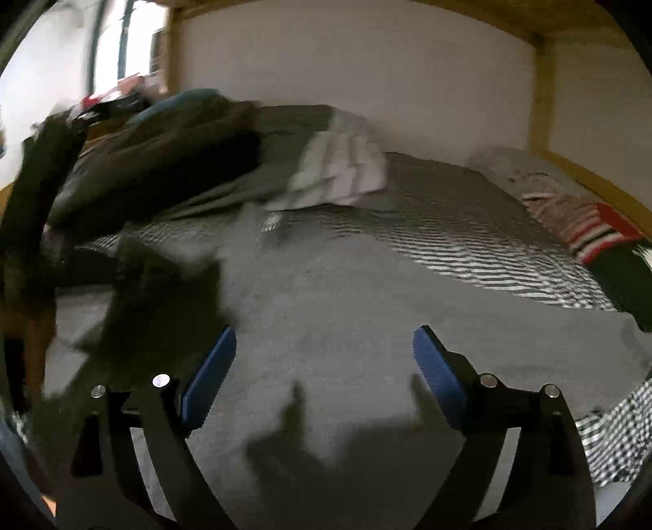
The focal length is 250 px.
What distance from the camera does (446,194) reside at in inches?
24.70

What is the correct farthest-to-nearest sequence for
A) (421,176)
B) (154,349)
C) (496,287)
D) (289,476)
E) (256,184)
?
(421,176)
(256,184)
(496,287)
(154,349)
(289,476)

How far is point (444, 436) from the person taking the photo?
0.137 metres

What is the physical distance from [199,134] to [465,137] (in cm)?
113.1

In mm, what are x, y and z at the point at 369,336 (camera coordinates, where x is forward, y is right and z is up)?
(210, 37, -60)

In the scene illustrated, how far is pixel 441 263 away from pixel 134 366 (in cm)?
39.9

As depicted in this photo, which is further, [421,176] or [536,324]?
[421,176]

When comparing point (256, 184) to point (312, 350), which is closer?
point (312, 350)

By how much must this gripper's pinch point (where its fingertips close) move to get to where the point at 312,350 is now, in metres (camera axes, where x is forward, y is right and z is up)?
(0.073, -0.013, -0.034)

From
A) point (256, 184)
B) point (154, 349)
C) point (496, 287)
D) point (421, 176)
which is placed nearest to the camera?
point (154, 349)

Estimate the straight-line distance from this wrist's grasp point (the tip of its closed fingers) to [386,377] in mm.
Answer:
84

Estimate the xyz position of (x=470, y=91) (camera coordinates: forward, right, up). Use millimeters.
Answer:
(821, 674, 812)

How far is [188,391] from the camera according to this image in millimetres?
65

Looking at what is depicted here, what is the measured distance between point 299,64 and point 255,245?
3.425 feet

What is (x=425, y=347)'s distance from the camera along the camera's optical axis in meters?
0.100

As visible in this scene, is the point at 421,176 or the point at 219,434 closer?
the point at 219,434

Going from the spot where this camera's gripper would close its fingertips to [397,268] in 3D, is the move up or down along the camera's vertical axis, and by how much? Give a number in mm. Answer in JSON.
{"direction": "up", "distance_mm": 34}

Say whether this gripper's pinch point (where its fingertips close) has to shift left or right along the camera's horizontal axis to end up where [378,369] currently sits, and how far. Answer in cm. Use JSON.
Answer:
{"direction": "right", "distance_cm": 4.0}

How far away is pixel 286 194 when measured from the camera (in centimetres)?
45.2

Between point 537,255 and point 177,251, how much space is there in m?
0.646

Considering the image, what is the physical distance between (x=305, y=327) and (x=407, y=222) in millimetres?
323

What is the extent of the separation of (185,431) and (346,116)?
1109 millimetres

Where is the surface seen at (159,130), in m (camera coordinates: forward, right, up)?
(0.394, -0.356, 0.290)

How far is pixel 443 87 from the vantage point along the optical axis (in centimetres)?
84.3

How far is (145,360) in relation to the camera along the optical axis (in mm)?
175

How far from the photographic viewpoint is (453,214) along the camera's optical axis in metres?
0.510

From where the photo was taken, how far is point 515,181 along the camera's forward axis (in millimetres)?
679
